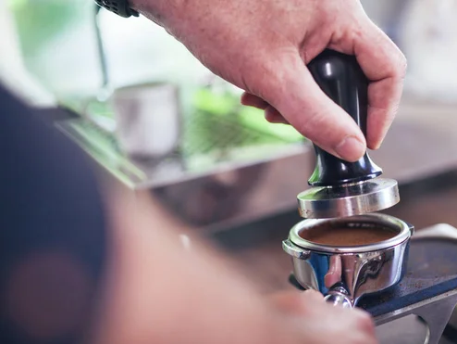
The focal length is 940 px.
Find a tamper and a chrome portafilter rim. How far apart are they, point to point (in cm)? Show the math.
Tamper: at (334, 171), depth ~ 52.8 cm
Chrome portafilter rim: at (356, 223), depth ~ 57.0 cm
Gap across the image ~ 3.6 cm
Depth gap = 57.0 - 52.8 = 4.2 cm
Straight-line distance = sqrt(gap across the image**2 + depth gap**2) = sqrt(3.6**2 + 4.2**2) = 5.5 cm
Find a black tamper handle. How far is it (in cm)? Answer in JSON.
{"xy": [354, 104], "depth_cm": 53.2}
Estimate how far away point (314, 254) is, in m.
0.52
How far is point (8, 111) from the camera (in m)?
0.37
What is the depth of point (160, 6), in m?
0.56
